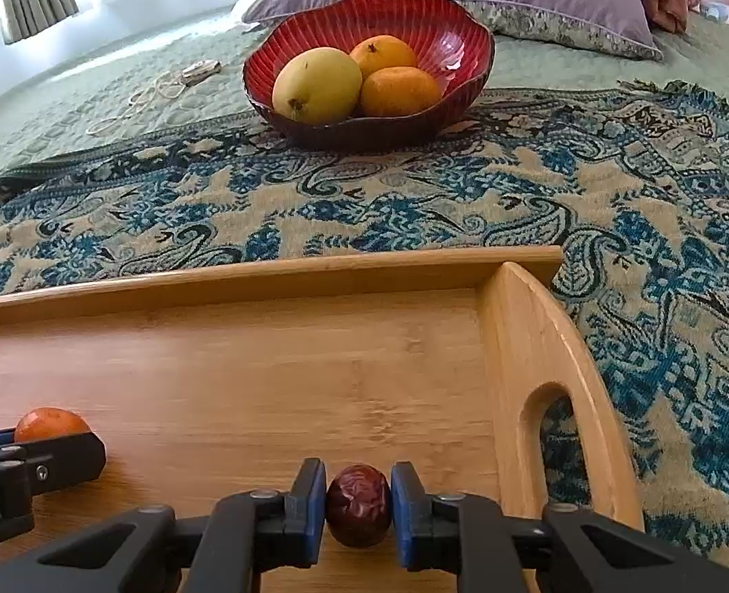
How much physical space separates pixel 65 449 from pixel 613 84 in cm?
58.6

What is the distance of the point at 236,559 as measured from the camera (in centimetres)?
6.7

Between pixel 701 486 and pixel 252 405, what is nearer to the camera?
pixel 701 486

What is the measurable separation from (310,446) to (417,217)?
0.169 m

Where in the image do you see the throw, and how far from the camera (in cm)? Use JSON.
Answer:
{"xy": [671, 239], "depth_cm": 25.5}

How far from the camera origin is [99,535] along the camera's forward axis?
0.071 metres

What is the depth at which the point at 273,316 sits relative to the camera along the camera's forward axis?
0.243 m

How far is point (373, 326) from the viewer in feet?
0.756

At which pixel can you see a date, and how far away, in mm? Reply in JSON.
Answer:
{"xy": [360, 504], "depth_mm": 114}

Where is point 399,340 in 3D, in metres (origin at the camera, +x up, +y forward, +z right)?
(-0.019, 0.223, 0.015)

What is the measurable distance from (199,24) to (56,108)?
0.525 m

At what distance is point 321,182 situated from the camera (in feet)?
1.154

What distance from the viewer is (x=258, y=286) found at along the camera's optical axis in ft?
0.812

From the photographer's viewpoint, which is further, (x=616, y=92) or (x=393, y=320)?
(x=616, y=92)

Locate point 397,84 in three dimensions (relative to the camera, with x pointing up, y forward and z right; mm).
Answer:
(173, 390, 27)

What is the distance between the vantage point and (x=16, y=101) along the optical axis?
1.067 metres

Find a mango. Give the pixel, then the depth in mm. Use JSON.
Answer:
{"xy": [317, 84], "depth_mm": 375}

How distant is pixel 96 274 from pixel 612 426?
310 mm

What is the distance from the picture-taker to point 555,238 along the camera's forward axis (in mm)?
272

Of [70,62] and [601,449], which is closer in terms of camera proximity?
[601,449]

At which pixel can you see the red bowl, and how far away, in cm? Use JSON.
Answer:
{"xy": [451, 38], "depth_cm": 41.9}
